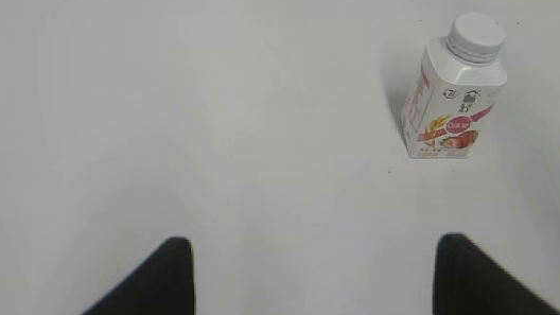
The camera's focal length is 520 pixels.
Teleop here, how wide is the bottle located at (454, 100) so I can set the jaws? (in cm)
Roughly 5.7 cm
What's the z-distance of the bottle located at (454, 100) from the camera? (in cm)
Roughly 36.9 cm
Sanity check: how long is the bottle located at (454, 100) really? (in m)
Roughly 0.117 m
